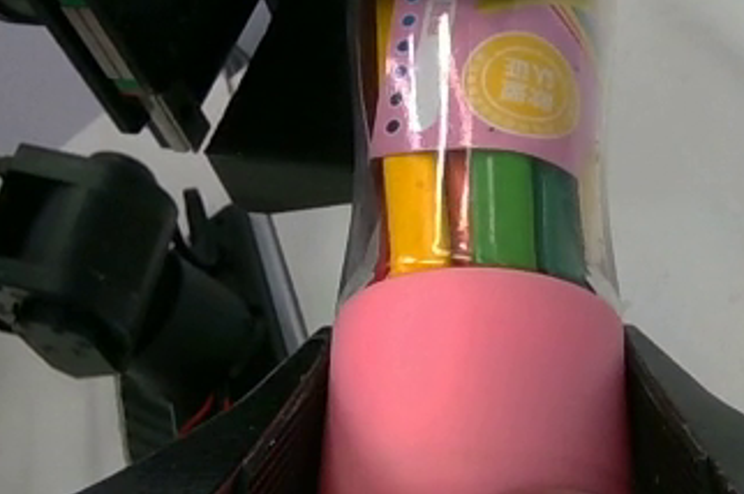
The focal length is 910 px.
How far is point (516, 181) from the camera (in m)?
0.127
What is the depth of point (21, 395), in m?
0.568
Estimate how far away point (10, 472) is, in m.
0.534
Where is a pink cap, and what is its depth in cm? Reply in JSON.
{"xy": [477, 416], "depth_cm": 10.8}
